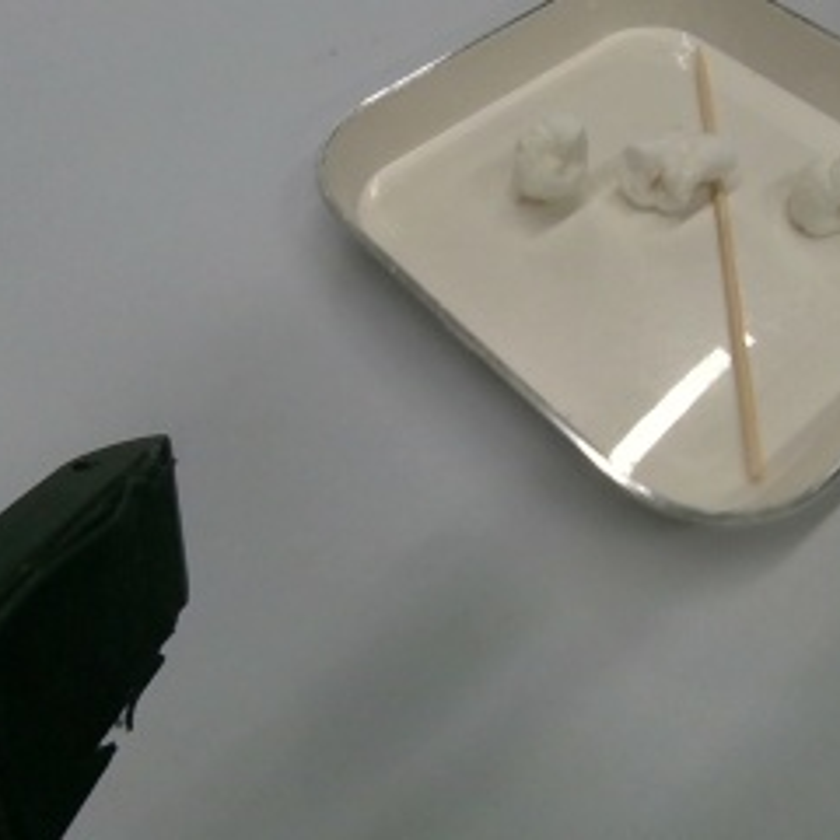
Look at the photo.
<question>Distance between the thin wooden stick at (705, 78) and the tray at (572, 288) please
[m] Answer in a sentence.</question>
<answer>The Euclidean distance from the thin wooden stick at (705, 78) to the tray at (572, 288) measures 0.096 m.</answer>
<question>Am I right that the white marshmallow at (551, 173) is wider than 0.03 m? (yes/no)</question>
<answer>No</answer>
